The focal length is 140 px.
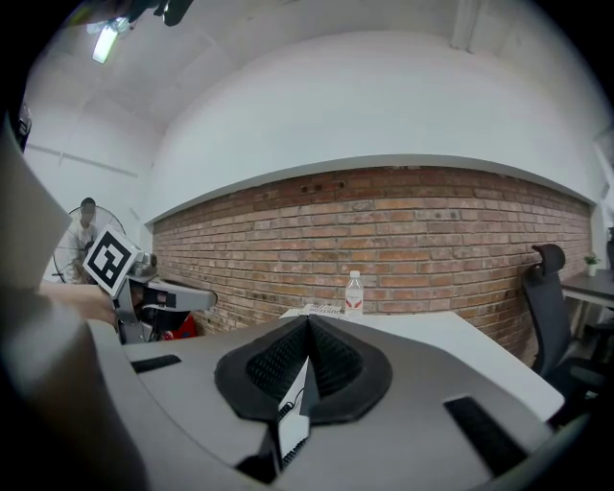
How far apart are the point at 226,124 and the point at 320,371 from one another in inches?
52.98

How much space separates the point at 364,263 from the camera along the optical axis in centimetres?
63.4

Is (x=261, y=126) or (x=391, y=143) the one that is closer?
(x=391, y=143)

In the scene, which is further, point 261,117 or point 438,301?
point 261,117

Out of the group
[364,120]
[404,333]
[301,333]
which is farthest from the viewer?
[364,120]

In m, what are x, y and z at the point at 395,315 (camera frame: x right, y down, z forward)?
(0.404, 0.327, 0.571)

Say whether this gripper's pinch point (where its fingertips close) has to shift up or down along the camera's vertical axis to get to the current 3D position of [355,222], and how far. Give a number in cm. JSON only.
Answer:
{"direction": "up", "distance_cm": 15.7}

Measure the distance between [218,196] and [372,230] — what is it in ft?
3.25

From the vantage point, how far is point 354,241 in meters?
0.65

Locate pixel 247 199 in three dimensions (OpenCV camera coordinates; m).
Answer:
(-0.384, -0.284, 0.872)

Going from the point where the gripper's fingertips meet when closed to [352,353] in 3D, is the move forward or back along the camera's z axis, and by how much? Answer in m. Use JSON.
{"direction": "back", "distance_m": 0.046}

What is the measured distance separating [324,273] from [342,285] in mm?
103

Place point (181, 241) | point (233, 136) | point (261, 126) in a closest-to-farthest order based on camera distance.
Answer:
point (261, 126) → point (233, 136) → point (181, 241)

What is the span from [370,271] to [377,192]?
1.229 ft

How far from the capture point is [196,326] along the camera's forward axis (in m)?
1.04

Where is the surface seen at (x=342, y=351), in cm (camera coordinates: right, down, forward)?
(1.9, 5.8, 6.7)

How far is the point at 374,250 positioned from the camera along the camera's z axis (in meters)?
0.62

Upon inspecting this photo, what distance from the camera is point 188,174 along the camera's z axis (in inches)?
36.16

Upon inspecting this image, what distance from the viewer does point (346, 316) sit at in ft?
1.56

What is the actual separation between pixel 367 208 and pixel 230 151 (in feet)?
2.86

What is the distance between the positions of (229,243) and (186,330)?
2.756ft

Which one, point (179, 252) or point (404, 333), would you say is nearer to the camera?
point (404, 333)

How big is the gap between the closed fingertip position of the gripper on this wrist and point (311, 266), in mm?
611

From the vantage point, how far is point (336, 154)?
0.55 metres

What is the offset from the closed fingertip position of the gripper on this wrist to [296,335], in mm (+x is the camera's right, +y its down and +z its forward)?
(0, 8, -19)

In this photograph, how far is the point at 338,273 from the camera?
2.195 ft

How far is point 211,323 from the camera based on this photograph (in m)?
0.96
